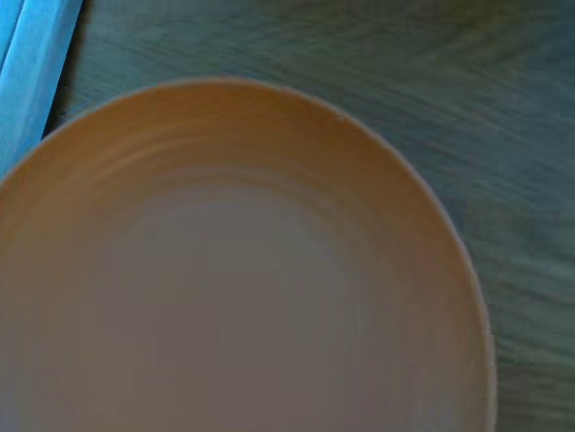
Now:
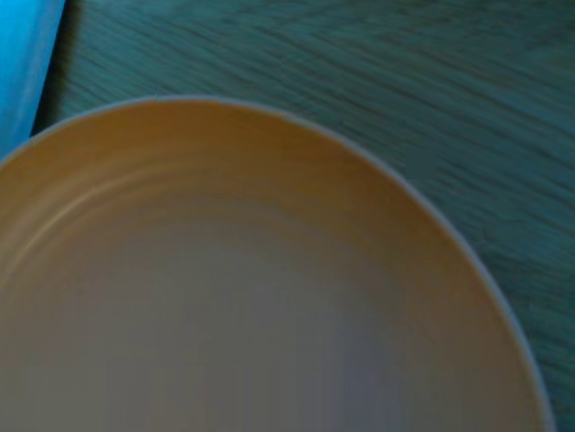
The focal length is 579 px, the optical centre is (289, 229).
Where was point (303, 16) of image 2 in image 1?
[260, 38]
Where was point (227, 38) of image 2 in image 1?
[204, 55]
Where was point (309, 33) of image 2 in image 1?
[266, 49]
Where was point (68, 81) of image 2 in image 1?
[73, 90]
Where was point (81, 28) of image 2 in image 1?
[85, 51]
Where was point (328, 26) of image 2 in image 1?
[279, 45]
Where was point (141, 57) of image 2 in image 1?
[135, 70]
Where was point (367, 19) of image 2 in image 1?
[307, 40]
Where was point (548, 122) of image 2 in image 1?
[431, 100]
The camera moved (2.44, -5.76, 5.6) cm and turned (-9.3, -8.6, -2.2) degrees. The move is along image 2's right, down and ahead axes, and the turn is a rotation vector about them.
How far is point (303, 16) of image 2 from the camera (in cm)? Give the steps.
Same point in image 1: (260, 38)
Lens distortion: small
Corrected for the turn = (260, 38) rotated by (9.3, 8.6, 2.2) degrees = (358, -74)
Disparity in y = -74 - 16 = -90 px
Pixels from centre = -74 - 229 = -303 px
Depth = (focal length * move down - pixels from centre * move ahead) / disparity = (579 * (-5.76) - (-303) * 5.6) / (-90) = (-3335.04 - (-1696.8)) / (-90) = -1638.24 / (-90) = 18.2 cm
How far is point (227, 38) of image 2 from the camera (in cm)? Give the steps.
Same point in image 1: (204, 55)
Lens distortion: small
Corrected for the turn = (204, 55) rotated by (9.3, 8.6, 2.2) degrees = (298, -53)
Disparity in y = -53 - 38 = -91 px
Pixels from centre = -53 - 229 = -282 px
Depth = (focal length * move down - pixels from centre * move ahead) / disparity = (579 * (-5.76) - (-282) * 5.6) / (-91) = (-3335.04 - (-1579.2)) / (-91) = -1755.84 / (-91) = 19.3 cm
